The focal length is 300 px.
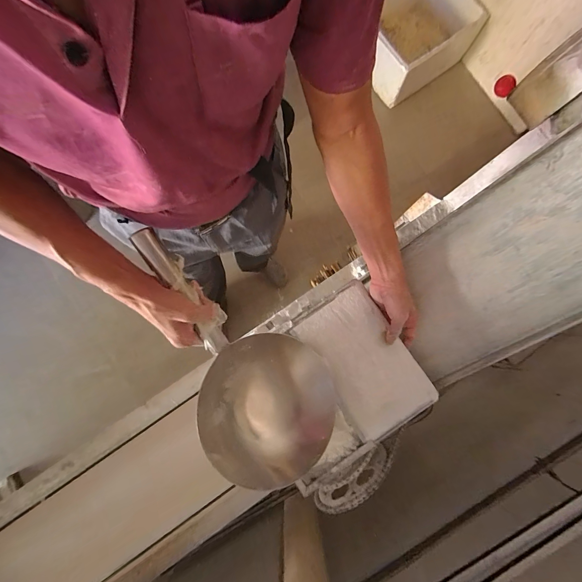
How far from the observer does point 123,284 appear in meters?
0.41

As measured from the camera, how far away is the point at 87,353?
139.8 cm

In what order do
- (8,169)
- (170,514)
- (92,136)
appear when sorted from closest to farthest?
1. (92,136)
2. (8,169)
3. (170,514)

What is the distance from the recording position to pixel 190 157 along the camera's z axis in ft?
1.03

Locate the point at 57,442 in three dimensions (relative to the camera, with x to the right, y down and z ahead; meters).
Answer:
(-1.002, 0.658, 1.335)

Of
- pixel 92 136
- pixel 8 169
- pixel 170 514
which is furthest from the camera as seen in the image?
pixel 170 514

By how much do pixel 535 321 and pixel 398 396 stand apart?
0.916 feet

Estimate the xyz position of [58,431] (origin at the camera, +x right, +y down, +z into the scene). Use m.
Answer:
(-1.006, 0.619, 1.346)

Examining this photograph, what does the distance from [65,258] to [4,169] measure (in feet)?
0.38

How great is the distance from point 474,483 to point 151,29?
132.0 cm

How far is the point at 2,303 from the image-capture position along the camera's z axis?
1.49 metres

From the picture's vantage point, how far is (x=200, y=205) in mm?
415

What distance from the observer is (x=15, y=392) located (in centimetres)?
142.3

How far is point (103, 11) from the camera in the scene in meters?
0.18

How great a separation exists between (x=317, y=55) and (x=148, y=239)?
1.006 ft

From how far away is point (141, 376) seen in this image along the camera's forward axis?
1.41 metres

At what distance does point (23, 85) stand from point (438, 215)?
2.608ft

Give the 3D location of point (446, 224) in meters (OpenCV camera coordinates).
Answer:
(0.277, -0.117, 0.516)

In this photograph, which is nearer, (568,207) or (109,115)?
(109,115)

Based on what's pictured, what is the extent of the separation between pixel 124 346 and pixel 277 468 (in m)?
1.26

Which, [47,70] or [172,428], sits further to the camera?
[172,428]

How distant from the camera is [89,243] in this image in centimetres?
42.3
